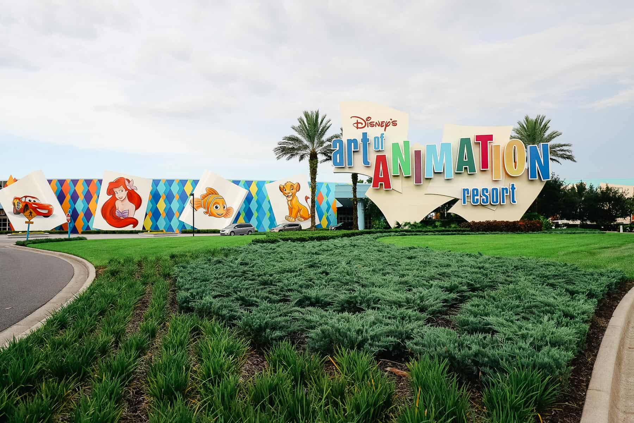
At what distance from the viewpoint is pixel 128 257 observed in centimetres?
1302

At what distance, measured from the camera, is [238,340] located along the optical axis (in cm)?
444

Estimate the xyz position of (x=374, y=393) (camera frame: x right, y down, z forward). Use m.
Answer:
(0.43, 1.37, 2.99)

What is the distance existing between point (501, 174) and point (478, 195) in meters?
2.54

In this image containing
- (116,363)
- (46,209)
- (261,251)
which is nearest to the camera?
(116,363)

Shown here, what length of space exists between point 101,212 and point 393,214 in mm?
34591

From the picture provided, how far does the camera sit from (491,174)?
33750 millimetres

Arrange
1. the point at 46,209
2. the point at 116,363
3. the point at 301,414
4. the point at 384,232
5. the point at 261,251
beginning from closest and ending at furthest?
1. the point at 301,414
2. the point at 116,363
3. the point at 261,251
4. the point at 384,232
5. the point at 46,209

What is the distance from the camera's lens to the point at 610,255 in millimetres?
13047

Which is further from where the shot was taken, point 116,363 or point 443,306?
point 443,306

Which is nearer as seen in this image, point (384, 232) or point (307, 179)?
point (384, 232)

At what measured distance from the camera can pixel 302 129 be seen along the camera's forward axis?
37.3 meters

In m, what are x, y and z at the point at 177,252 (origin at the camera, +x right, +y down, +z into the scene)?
(-5.47, 1.61, 15.63)

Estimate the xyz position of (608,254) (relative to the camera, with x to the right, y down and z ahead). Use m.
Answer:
(9.68, 1.43, 13.27)

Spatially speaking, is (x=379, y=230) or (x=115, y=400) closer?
(x=115, y=400)

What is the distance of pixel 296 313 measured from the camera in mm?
5301

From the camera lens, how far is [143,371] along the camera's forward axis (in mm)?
3943

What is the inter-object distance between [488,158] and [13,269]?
32.5m

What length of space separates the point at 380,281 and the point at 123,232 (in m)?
46.8

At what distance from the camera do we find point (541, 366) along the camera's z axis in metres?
3.46

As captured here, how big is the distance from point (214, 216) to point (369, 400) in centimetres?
4571

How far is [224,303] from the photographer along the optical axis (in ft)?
18.9

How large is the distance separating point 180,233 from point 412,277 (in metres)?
42.0
